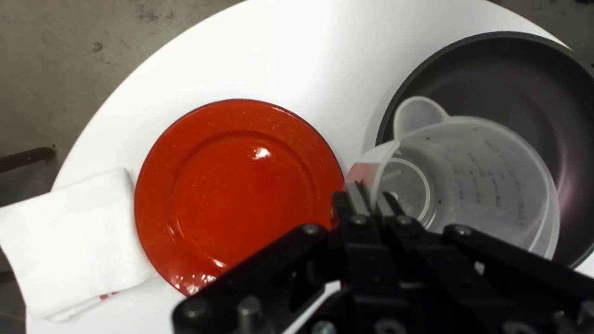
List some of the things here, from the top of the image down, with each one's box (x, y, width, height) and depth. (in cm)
1. black frying pan: [376, 32, 218, 235], 44.7 cm
2. red plate: [135, 100, 208, 195], 43.5 cm
3. white cloth napkin: [0, 168, 156, 153], 42.4 cm

